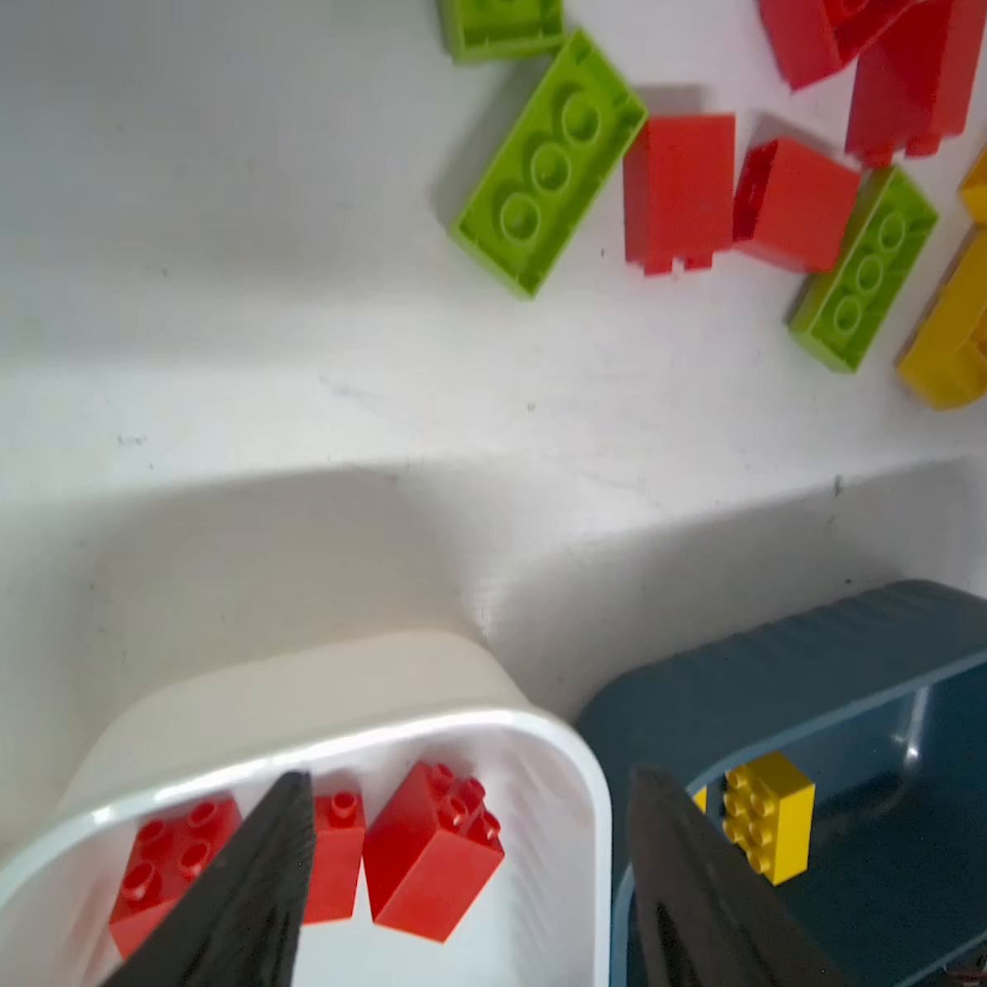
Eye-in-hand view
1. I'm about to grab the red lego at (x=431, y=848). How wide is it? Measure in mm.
44 millimetres, roughly.
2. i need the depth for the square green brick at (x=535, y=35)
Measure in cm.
About 16 centimetres from the camera.
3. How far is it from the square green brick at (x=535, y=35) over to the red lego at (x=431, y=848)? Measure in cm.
Looks like 24 centimetres.
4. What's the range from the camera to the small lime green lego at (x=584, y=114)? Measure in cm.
Maybe 17 centimetres.
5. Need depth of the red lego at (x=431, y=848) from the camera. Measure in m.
0.19 metres from the camera.
